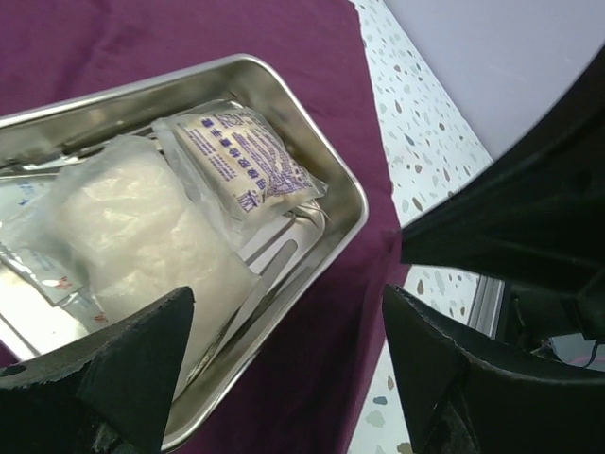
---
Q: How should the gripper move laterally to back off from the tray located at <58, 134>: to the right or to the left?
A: right
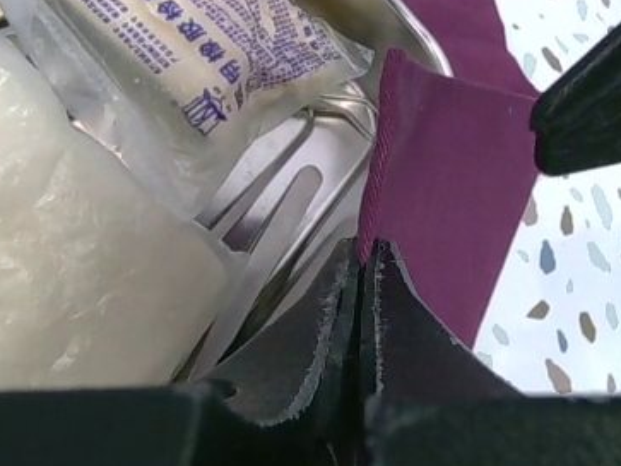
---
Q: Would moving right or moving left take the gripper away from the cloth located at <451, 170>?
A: left
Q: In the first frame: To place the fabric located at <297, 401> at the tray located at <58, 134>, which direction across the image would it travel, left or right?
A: left
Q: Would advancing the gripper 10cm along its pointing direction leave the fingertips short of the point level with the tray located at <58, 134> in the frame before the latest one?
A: No
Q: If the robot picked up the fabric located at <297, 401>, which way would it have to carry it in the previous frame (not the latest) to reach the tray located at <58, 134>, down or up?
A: up
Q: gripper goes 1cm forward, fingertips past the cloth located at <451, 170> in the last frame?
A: No
